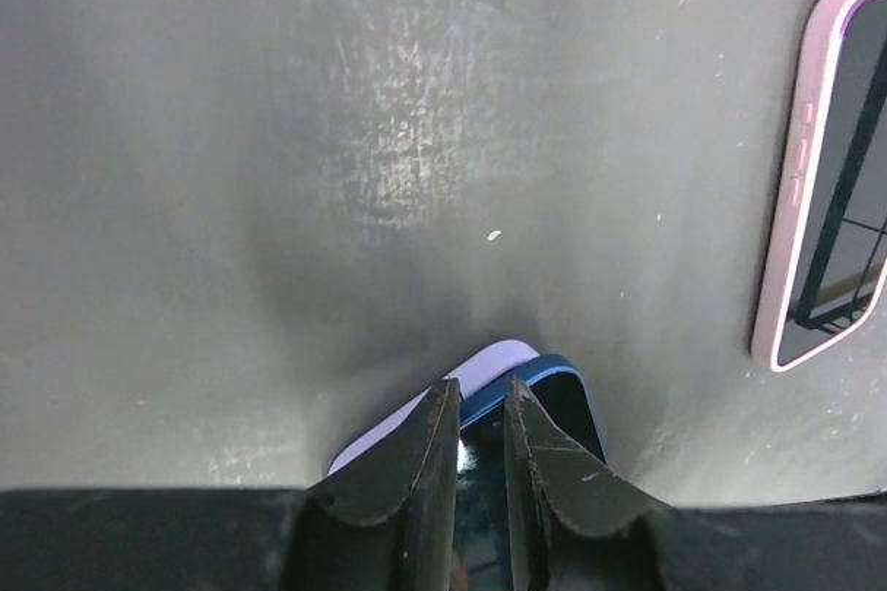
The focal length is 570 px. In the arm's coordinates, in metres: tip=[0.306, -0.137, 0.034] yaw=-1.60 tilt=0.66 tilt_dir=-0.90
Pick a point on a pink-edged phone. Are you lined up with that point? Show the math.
Pink-edged phone: at (862, 122)
Going straight down, the gripper lands at: (442, 360)
Offset right in the image ≈ 0.160 m
Offset up in the image ≈ 0.057 m
Image right, in the arm's axes = (cos(yaw), sin(yaw)) = (cos(-1.60), sin(-1.60)) = (-0.029, -1.000)
Image up, in the arm's axes = (-sin(yaw), cos(yaw)) = (1.000, -0.029)
Move = offset right · image right + offset up · image up = 0.160 · (-0.029, -1.000) + 0.057 · (1.000, -0.029) = (0.052, -0.162) m
Goal = tip + move = (0.306, -0.137) + (0.052, -0.162) = (0.358, -0.299) m
Length of the move = √(0.052² + (-0.162)²) = 0.170 m
Lined up (within 0.02 m)? 0.170 ≥ 0.02, so no
